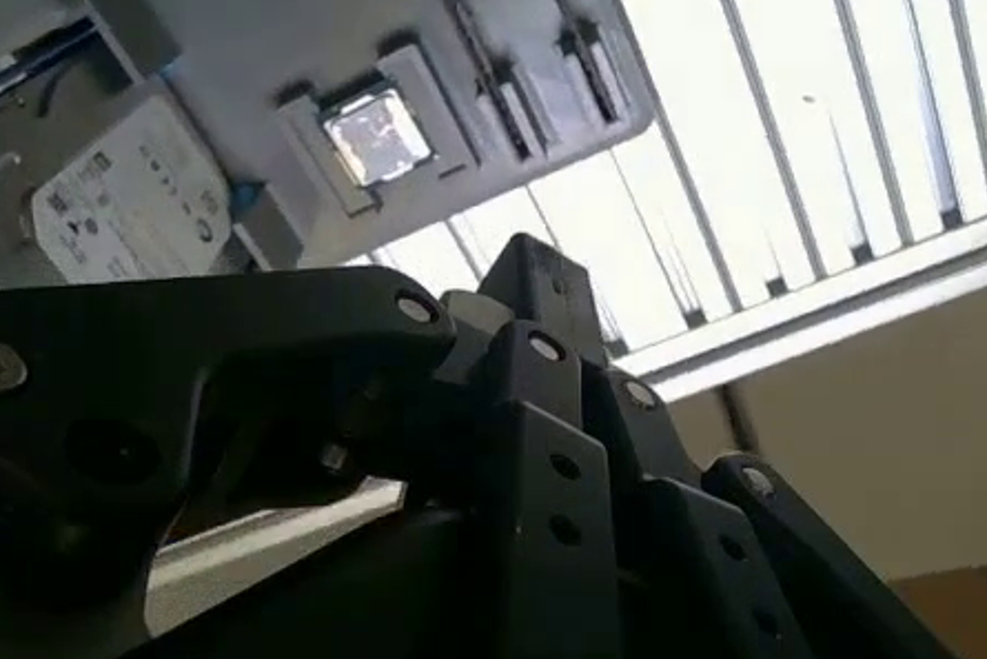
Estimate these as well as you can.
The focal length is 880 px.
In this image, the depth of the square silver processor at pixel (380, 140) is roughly 14 in.
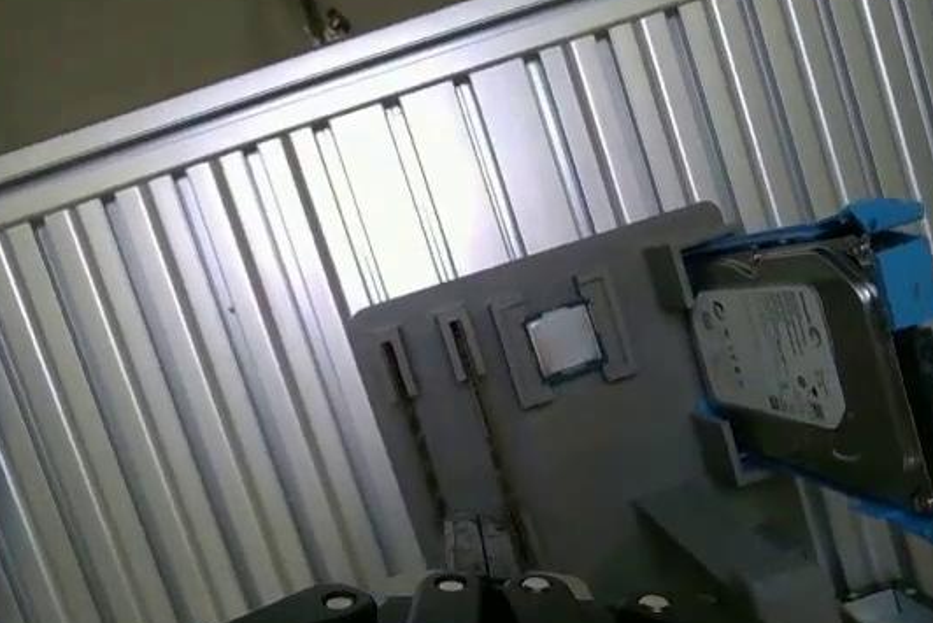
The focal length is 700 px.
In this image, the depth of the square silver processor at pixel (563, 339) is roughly 14 in.
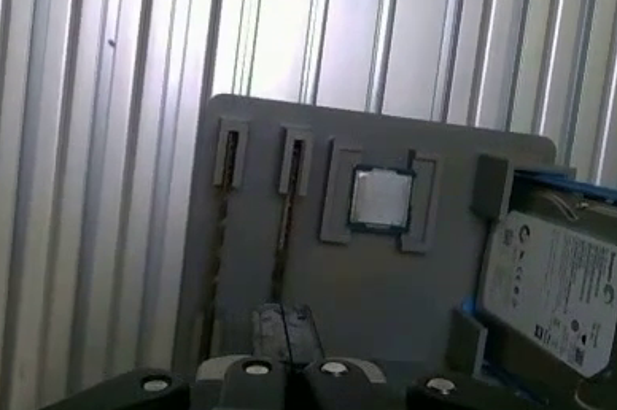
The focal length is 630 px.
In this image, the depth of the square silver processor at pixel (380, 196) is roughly 14 in.
